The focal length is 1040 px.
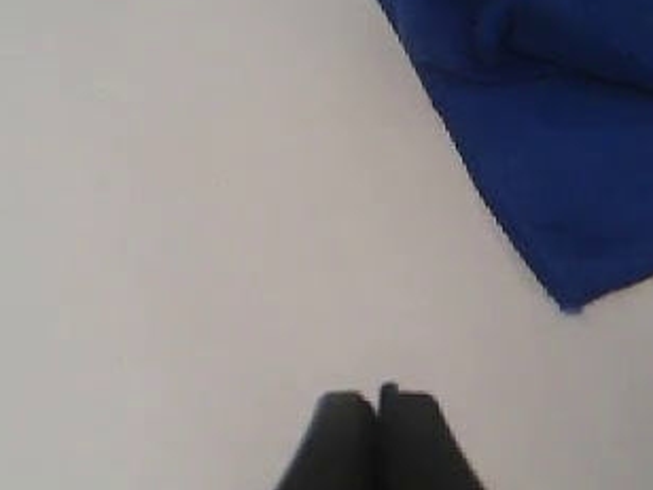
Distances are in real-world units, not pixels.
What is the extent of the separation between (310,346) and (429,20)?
0.164 meters

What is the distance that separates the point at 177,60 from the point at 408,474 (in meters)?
0.416

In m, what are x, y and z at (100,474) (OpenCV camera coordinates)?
(-0.080, 0.081, 0.379)

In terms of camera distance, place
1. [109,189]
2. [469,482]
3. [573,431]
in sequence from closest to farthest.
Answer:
[469,482] < [573,431] < [109,189]

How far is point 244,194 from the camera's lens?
44.2 centimetres

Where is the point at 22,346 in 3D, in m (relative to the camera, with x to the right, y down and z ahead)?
(-0.117, 0.039, 0.412)

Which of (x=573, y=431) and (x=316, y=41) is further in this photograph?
(x=316, y=41)

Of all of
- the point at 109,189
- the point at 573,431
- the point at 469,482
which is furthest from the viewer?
the point at 109,189

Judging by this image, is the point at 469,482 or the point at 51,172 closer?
the point at 469,482

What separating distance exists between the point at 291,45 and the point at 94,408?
194 mm

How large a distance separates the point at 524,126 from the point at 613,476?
6.06 inches

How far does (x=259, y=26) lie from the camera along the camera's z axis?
498 millimetres

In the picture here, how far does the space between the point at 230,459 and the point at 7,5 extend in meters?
0.275

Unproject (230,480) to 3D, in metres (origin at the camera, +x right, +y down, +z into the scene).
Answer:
(-0.034, 0.082, 0.372)

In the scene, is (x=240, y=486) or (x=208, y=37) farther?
(x=208, y=37)

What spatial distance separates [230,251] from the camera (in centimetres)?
42.6

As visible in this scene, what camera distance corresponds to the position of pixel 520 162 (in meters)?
0.430

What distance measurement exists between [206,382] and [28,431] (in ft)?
0.217

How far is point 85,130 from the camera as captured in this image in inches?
18.56

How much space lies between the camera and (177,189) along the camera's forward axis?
447 mm

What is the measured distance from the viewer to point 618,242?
40.4cm

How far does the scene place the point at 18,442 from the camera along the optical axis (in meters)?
0.389

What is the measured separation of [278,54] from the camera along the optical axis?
1.595 feet
